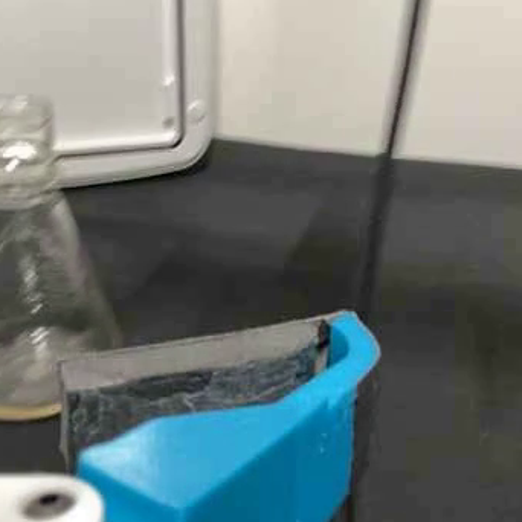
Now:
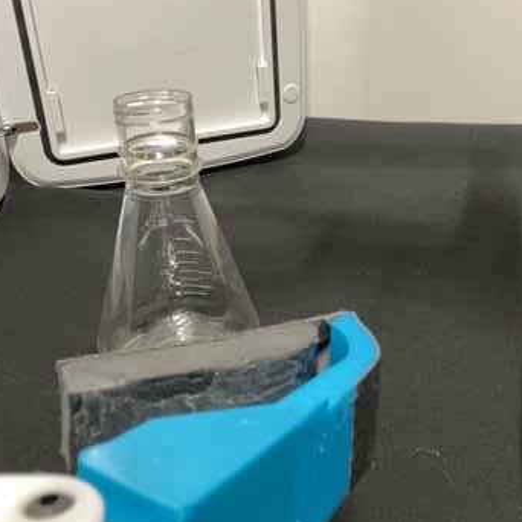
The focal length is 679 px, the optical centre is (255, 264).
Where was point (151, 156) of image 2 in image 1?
[6, 165]
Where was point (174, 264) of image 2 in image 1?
[28, 279]
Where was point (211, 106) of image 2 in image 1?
[109, 119]
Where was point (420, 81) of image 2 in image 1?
[327, 110]
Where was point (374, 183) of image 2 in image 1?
[271, 207]
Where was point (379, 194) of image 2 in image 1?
[274, 218]
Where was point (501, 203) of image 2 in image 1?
[388, 234]
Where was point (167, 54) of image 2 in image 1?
[68, 62]
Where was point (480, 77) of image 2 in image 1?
[382, 110]
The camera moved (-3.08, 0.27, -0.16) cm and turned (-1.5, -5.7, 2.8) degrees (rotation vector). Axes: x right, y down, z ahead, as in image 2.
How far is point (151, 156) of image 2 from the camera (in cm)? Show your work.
In image 1: (6, 165)
Lens distortion: small
Without the rotation = (6, 165) rotated by (1.5, 5.7, -2.8) degrees = (75, 160)
Parallax in x = 75 - 151 = -76 px
Pixels from centre = 75 - 255 = -180 px
Depth = (focal length * move right - pixels from centre * move ahead) / parallax = (679 * (-3.08) - (-180) * (-0.16)) / (-76) = (-2091.32 - 28.8) / (-76) = -2120.12 / (-76) = 27.9 cm
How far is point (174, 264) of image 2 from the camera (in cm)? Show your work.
In image 1: (28, 279)
Lens distortion: small
Without the rotation = (28, 279) rotated by (1.5, 5.7, -2.8) degrees = (102, 270)
Parallax in x = 102 - 174 = -72 px
Pixels from centre = 102 - 255 = -153 px
Depth = (focal length * move right - pixels from centre * move ahead) / parallax = (679 * (-3.08) - (-153) * (-0.16)) / (-72) = (-2091.32 - 24.48) / (-72) = -2115.8 / (-72) = 29.4 cm
